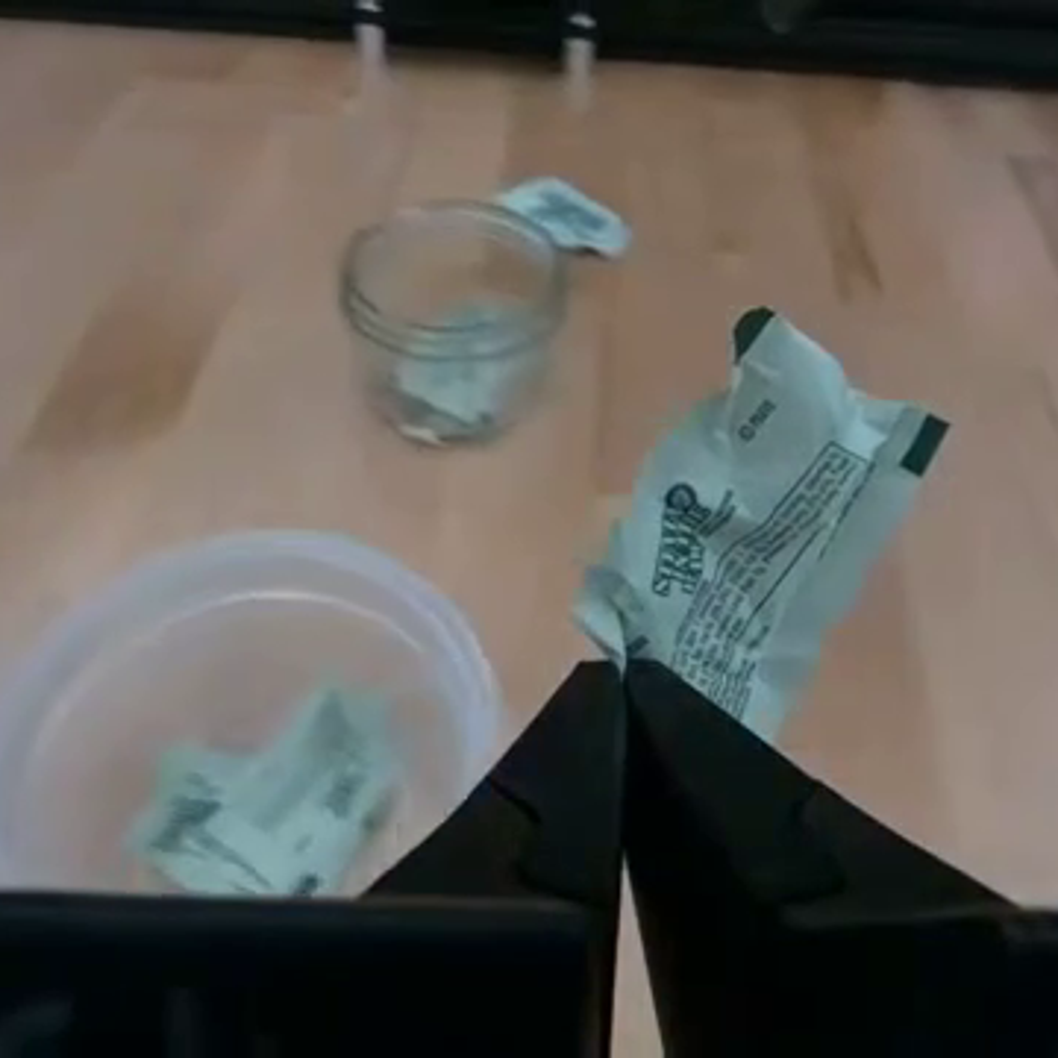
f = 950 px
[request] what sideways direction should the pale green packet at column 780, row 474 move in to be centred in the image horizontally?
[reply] left
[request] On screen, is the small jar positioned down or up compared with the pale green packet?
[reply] up
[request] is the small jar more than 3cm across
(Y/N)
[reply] Y
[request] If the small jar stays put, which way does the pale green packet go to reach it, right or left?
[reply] left
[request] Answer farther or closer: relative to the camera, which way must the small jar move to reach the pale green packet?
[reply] closer
